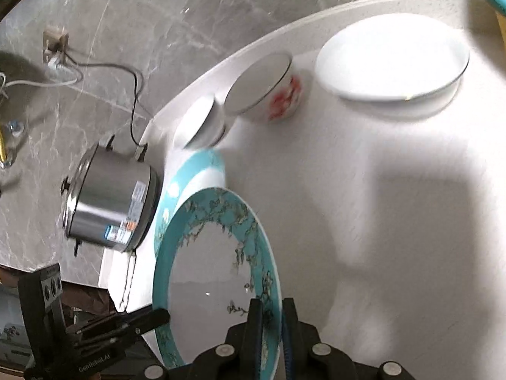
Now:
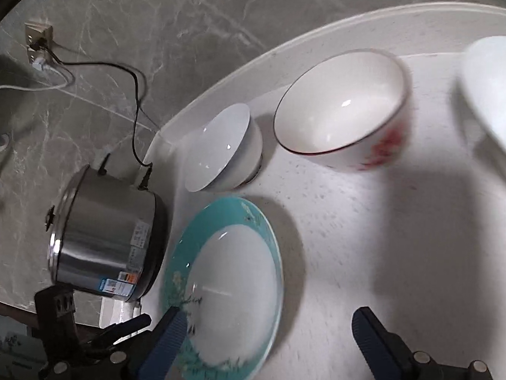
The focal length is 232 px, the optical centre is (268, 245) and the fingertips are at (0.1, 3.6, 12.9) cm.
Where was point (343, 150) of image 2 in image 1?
[255, 106]
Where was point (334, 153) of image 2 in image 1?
[252, 110]
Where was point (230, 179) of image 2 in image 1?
[201, 140]
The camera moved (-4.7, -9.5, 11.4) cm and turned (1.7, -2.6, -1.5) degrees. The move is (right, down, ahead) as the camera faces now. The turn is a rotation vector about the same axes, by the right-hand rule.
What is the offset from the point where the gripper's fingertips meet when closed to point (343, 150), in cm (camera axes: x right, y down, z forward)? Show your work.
Same point in image 1: (255, 106)
Lens distortion: too large to triangulate
Depth ≈ 11.9 cm
Right of the camera ≈ 4.2 cm
Down from the camera ≈ -5.4 cm
From the fingertips = (right, down, depth) - fingertips = (4.2, -5.4, 11.9) - (0.1, 3.6, 12.9) = (4.1, -9.0, -1.0) cm
Between the fingers? no
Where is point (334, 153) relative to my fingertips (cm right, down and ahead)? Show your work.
Same point in image 1: (252, 110)
Lens distortion: too large to triangulate
Depth ≈ 12.4 cm
Right of the camera ≈ 3.8 cm
Down from the camera ≈ -5.4 cm
From the fingertips = (right, down, depth) - fingertips = (3.8, -5.4, 12.4) - (0.1, 3.6, 12.9) = (3.7, -9.0, -0.5) cm
Between the fingers? no
